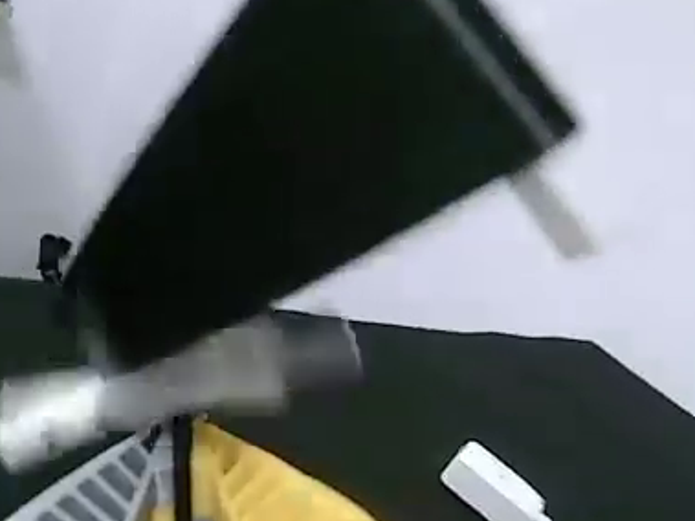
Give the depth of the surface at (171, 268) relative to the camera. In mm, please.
92
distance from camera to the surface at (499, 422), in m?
0.569
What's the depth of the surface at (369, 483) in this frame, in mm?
431
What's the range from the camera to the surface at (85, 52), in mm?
1544
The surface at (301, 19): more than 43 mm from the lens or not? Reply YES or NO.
YES.
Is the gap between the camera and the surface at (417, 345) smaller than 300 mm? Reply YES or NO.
NO.
